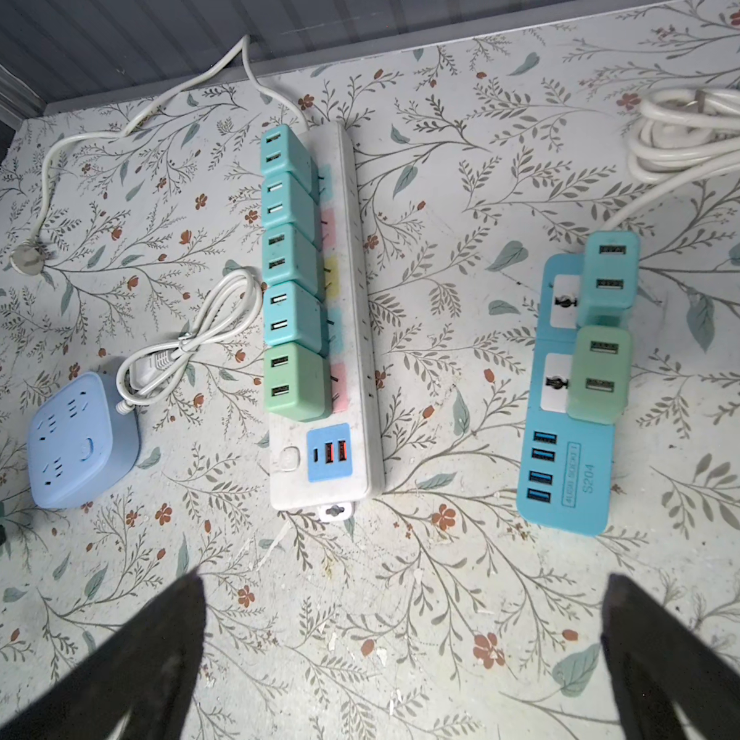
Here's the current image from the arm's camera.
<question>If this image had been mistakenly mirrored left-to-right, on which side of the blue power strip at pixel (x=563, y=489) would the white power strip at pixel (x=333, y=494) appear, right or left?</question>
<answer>right</answer>
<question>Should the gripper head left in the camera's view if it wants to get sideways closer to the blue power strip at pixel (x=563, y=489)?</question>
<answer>no</answer>
